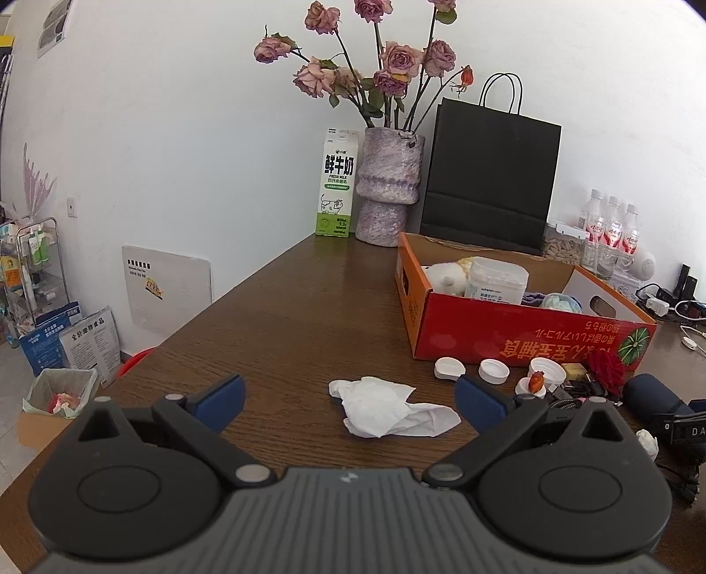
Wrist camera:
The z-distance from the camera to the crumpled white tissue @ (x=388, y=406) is 212 mm.
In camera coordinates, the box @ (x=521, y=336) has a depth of 288 mm.
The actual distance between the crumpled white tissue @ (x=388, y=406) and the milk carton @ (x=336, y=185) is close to 549 mm.
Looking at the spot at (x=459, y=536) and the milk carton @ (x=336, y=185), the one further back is the milk carton @ (x=336, y=185).
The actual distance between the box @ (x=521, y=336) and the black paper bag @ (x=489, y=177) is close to 411 mm.
